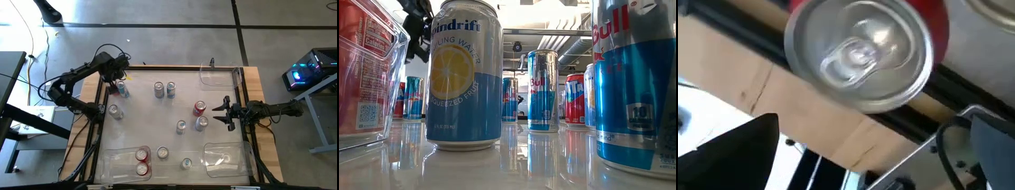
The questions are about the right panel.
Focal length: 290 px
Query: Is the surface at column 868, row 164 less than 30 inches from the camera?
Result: yes
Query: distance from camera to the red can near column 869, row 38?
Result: 4.2 inches
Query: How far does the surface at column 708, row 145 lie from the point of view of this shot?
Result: 3.1 inches
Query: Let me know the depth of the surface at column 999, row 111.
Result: 10.0 inches
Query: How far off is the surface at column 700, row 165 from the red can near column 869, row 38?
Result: 2.7 inches
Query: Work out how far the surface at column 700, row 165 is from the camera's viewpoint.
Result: 2.7 inches
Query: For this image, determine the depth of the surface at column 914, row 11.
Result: 3.8 inches
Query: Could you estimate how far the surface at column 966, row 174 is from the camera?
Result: 11.0 inches
